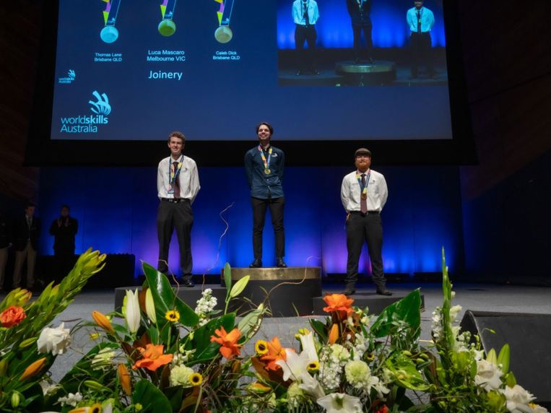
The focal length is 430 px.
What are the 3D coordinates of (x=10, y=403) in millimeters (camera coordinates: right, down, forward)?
(-277, 207, 440)

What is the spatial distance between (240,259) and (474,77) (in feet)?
17.9

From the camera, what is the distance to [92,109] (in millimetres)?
5516

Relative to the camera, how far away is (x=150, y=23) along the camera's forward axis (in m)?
5.64

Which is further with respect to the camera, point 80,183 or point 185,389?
point 80,183

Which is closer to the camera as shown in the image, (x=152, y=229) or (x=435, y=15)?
(x=435, y=15)

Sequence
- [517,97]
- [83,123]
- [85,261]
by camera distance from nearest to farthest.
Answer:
[85,261] < [83,123] < [517,97]

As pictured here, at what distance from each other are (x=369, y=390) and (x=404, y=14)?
658cm

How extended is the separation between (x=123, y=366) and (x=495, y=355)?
0.44 meters

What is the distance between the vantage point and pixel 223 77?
5675mm

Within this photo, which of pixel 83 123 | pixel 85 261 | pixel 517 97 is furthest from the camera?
pixel 517 97

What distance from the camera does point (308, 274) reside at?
12.0 feet

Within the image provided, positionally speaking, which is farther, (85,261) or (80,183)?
(80,183)

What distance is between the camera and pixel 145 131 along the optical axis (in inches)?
220

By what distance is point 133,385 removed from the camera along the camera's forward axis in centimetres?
52

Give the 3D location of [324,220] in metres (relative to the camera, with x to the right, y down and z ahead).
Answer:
(0.91, 0.26, 7.90)

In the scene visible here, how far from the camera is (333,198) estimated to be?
315 inches

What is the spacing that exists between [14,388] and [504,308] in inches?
157

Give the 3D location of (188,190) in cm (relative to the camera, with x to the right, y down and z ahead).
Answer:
(-81, -15, 392)

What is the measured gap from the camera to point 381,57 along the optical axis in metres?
5.93

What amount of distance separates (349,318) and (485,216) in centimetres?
794

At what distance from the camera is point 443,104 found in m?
5.86

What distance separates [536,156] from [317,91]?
3616mm
